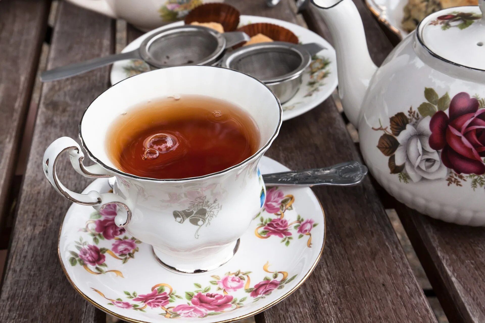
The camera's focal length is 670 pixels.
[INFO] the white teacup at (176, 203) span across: 9 cm
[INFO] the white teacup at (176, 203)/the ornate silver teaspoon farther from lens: the ornate silver teaspoon
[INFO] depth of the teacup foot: 32 cm
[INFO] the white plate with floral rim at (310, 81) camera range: 43 cm
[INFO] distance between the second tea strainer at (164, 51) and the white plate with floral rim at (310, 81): 10 cm
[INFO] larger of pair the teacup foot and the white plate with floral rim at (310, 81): the white plate with floral rim
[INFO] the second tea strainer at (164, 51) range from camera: 46 cm
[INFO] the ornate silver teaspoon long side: 13 cm
